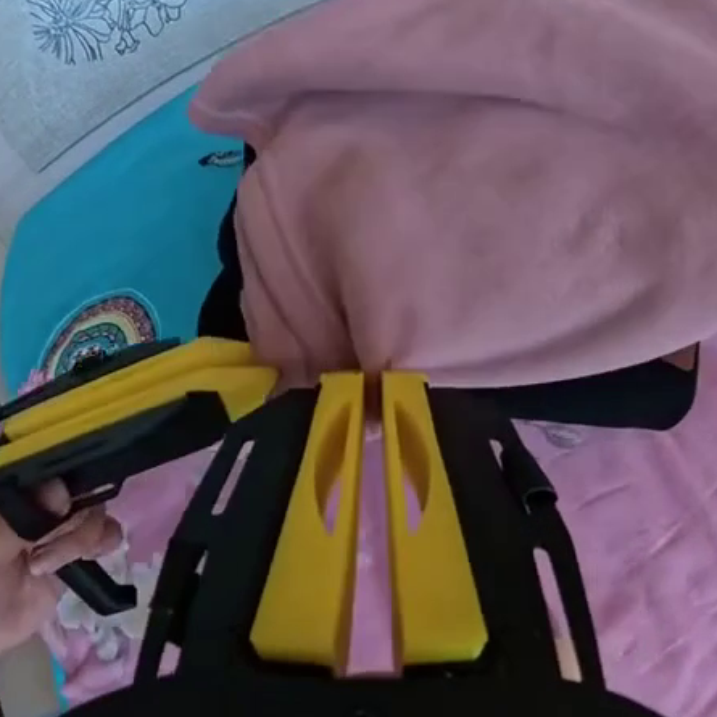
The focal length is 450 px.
what is the distance from camera to the surface at <42, 79> minus the distance to the surface at <371, 658>
Use cm. Round it.
Answer: 23
Is the surface at <472, 596> further away from the camera than the surface at <158, 78>? True or false?
Answer: False.
What's the distance to the surface at <47, 84> from the camera position (cm)? Round it.
Answer: 48
What's the additional depth of the surface at <86, 60> compared with the surface at <661, 427> (cm)? Round it.
Answer: 25
